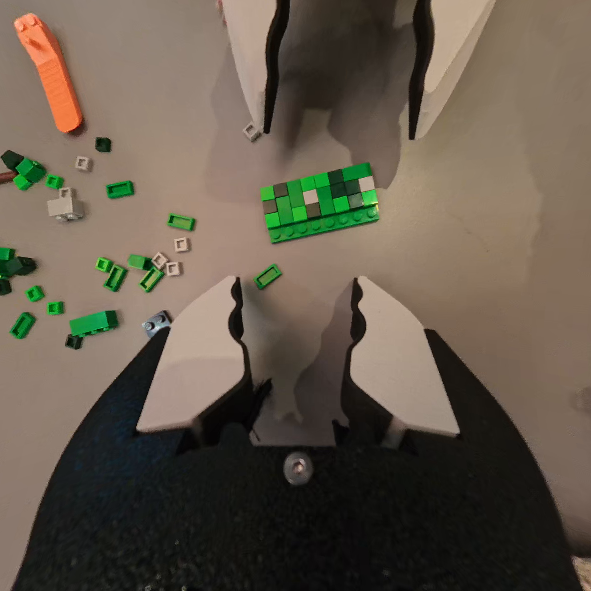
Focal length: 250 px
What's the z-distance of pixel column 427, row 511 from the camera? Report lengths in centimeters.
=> Close to 4.4 centimeters.
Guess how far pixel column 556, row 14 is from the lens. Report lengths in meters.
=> 0.138 meters or so.
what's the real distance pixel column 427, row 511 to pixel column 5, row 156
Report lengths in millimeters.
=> They're about 266 millimeters apart.
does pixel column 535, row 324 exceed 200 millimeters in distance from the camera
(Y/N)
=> N
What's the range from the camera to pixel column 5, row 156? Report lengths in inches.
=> I'd estimate 6.1 inches.
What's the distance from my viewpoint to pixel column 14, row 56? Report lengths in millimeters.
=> 166 millimeters.
